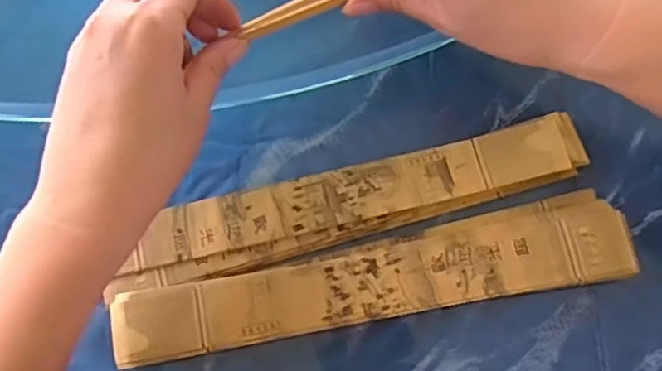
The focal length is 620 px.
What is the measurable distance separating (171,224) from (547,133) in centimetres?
20.9

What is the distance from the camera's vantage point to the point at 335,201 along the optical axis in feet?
1.09

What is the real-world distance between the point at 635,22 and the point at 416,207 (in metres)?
0.14

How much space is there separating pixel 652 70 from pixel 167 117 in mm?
209

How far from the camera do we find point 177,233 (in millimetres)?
329

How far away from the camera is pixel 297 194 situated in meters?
0.34

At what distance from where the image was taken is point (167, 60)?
0.26 metres

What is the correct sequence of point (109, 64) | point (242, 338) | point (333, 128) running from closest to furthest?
point (109, 64) → point (242, 338) → point (333, 128)

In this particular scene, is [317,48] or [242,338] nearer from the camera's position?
[242,338]

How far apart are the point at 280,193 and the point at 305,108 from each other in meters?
0.05

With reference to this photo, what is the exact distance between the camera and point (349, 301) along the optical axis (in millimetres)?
310

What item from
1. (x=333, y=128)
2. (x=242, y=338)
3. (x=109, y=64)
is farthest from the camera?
(x=333, y=128)

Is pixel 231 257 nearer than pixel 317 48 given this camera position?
Yes

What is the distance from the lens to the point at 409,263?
315 millimetres

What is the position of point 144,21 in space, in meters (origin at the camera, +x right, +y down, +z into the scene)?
(-0.077, -0.069, 0.257)

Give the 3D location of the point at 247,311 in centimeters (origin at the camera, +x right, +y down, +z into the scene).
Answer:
(-4.2, 6.4, 31.1)

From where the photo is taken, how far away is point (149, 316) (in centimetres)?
30.8

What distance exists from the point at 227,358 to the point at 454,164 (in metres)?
0.16

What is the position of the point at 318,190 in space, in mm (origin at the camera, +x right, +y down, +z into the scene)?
(-7, 3, 335)

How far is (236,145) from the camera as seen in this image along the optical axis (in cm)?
34.9

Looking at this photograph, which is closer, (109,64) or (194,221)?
(109,64)

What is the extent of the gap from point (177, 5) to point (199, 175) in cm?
10.5

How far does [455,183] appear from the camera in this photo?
0.34m
